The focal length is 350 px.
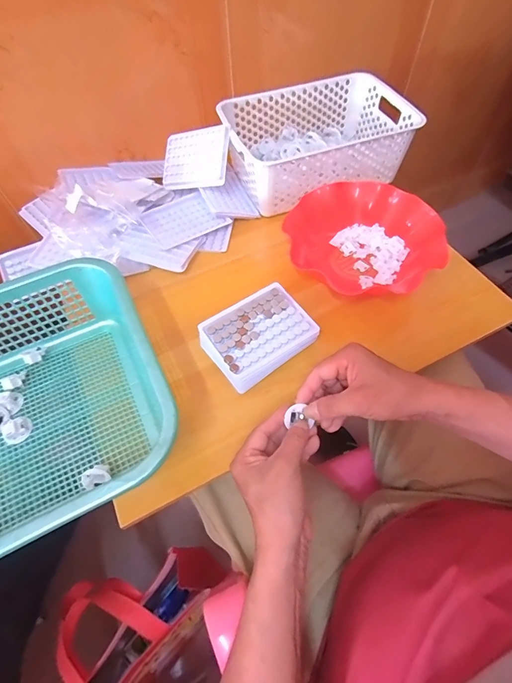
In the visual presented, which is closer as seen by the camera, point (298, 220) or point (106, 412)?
point (106, 412)

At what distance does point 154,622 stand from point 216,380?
0.35 meters

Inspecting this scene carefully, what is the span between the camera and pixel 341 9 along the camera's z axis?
76.1 cm

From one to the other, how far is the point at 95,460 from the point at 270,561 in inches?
9.31

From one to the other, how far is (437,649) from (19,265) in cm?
68.8

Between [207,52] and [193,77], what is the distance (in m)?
0.04

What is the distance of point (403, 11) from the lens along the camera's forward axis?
27.84 inches

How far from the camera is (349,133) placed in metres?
0.73

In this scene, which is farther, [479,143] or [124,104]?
[479,143]

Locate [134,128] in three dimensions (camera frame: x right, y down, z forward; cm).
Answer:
(-22.0, -38.7, 63.7)

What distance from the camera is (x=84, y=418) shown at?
1.450 ft

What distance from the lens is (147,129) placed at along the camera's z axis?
2.118 ft

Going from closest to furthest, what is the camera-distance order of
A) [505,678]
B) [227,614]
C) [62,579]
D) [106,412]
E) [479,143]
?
[505,678], [227,614], [106,412], [62,579], [479,143]

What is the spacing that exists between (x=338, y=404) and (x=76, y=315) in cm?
37.7

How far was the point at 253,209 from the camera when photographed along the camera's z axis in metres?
0.63

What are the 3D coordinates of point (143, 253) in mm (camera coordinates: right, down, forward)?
(-177, -139, 553)

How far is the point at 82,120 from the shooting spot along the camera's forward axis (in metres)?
0.60

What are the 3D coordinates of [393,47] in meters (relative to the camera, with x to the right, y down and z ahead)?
(0.304, -0.647, 0.773)

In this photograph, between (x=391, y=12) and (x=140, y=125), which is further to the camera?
(x=391, y=12)

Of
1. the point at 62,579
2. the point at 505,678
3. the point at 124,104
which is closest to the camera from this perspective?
the point at 505,678

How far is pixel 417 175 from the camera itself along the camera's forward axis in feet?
5.28

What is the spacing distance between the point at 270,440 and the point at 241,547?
14.1 centimetres

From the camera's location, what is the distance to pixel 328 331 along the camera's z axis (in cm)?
52.3
